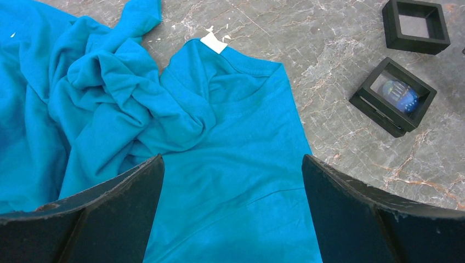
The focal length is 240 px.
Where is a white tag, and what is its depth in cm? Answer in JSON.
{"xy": [209, 39], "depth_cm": 26.5}
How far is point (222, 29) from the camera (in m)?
0.301
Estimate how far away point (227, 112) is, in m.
0.256
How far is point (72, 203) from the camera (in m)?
0.078
